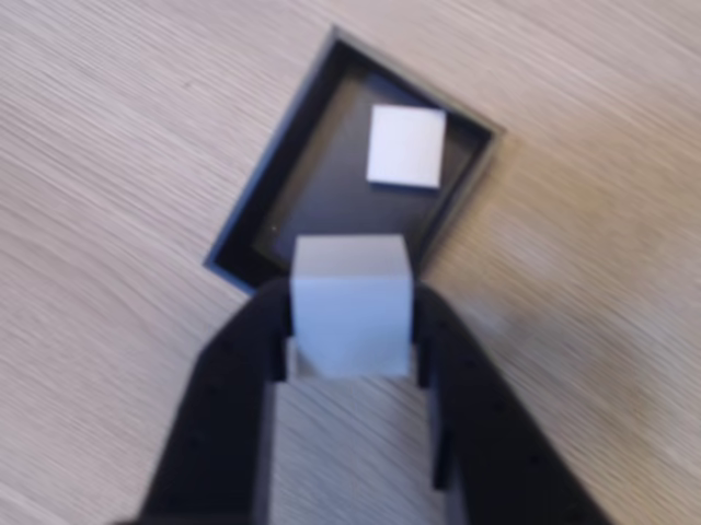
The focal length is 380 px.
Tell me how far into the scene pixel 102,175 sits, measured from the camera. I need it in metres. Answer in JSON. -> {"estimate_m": 0.203}
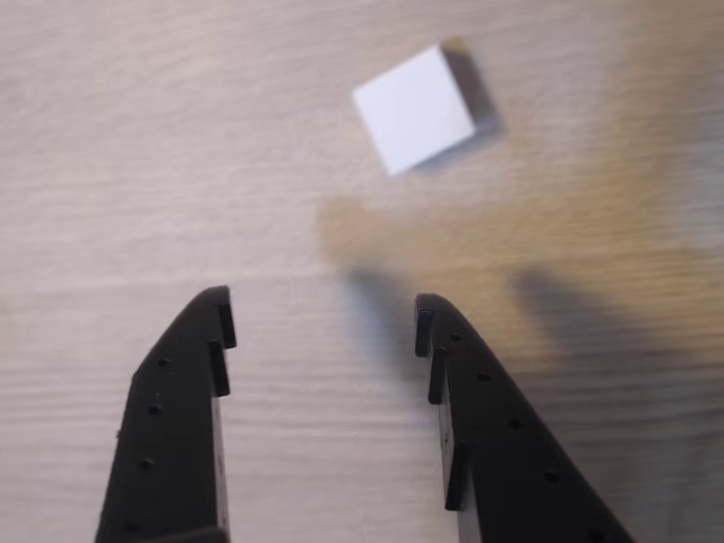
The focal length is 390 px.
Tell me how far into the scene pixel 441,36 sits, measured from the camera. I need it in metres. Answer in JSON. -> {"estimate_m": 0.174}
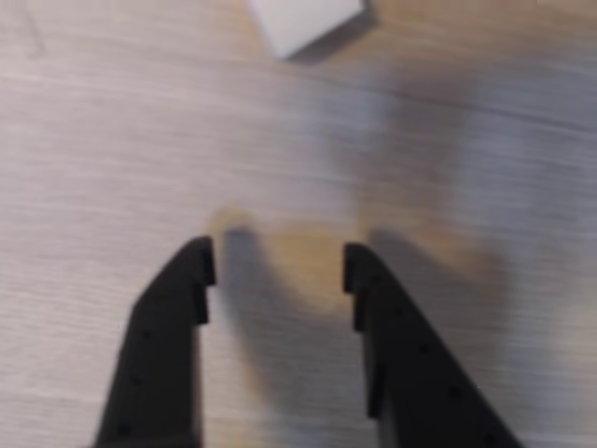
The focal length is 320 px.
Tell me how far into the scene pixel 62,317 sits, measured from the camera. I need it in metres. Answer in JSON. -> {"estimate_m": 0.124}
